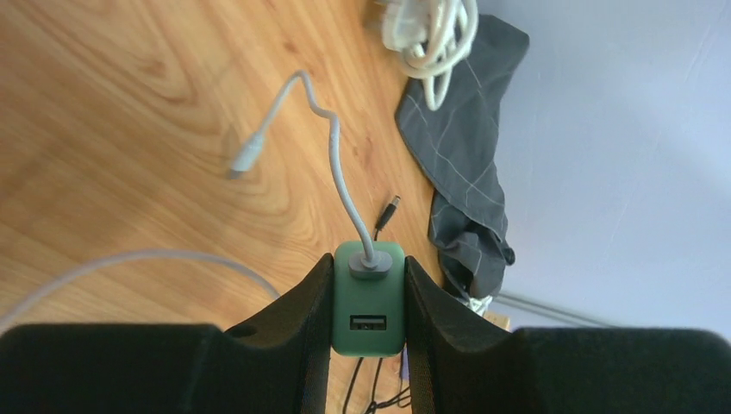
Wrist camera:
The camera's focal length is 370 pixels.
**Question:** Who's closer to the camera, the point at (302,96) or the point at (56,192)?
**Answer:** The point at (56,192).

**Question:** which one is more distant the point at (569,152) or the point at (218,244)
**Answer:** The point at (569,152).

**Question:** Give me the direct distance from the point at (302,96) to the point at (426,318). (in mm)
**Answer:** 165 mm.

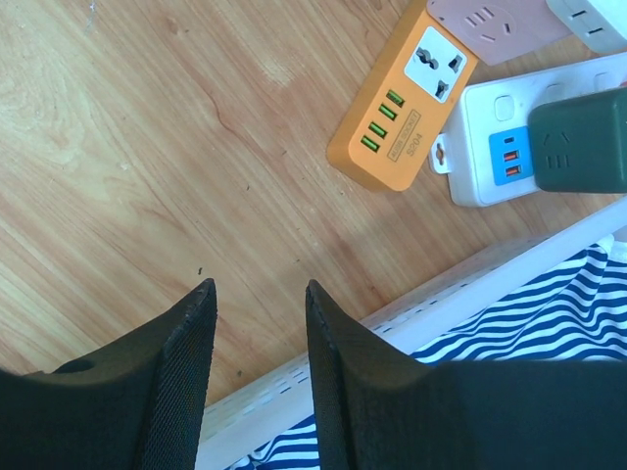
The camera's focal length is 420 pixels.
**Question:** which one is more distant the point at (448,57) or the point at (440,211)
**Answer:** The point at (440,211).

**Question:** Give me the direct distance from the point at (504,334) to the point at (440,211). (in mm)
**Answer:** 92 mm.

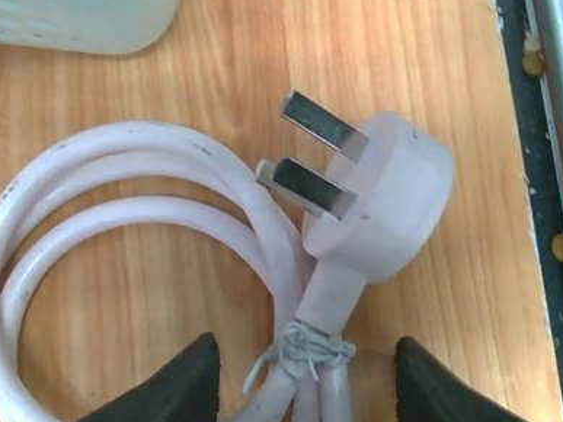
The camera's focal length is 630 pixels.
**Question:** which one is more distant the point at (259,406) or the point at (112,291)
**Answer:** The point at (112,291).

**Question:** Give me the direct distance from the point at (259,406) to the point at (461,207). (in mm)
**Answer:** 70 mm.

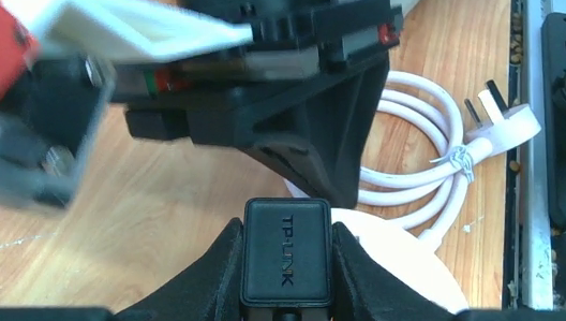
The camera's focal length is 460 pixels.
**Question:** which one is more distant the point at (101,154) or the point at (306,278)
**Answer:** The point at (101,154).

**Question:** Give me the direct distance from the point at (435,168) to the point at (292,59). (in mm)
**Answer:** 152 mm.

